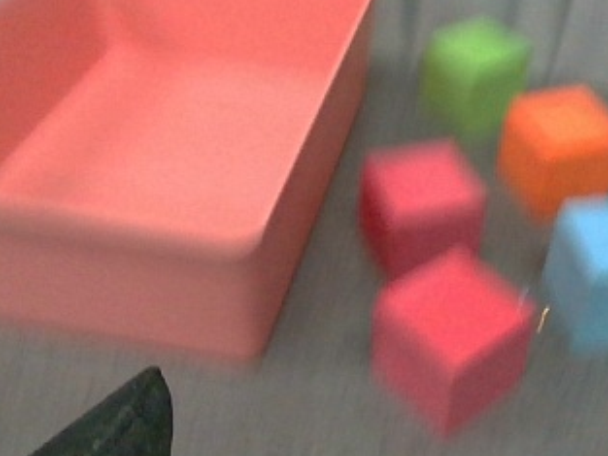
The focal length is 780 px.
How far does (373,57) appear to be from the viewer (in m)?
0.713

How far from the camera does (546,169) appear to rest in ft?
1.640

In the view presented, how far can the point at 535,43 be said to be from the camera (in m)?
0.682

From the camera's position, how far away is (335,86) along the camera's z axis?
486 millimetres

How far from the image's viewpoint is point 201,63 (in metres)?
0.695

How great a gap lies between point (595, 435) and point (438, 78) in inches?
12.86

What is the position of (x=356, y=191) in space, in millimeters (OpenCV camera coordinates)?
(38, -26, 555)

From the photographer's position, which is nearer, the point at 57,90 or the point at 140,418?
the point at 140,418

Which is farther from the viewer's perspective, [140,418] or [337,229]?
[337,229]

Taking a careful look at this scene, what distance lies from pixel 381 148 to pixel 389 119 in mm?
43

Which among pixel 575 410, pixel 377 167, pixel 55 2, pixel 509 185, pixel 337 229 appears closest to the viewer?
pixel 575 410

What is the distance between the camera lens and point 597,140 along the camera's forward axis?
0.498m

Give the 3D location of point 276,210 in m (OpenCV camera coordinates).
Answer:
(-0.012, -0.008, 0.389)

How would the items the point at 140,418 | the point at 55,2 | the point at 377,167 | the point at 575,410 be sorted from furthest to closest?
the point at 55,2, the point at 377,167, the point at 575,410, the point at 140,418

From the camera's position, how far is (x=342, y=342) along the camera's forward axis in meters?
0.445

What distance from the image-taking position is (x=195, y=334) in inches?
16.51

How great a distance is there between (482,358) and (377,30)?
0.416 metres

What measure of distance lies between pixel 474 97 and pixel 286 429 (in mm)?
312

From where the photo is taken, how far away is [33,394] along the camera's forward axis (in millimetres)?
424

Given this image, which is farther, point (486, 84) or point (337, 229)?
point (486, 84)

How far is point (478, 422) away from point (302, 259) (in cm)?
16.1

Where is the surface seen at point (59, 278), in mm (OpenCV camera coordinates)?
(-122, 26, 412)

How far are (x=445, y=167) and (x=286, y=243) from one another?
0.113m
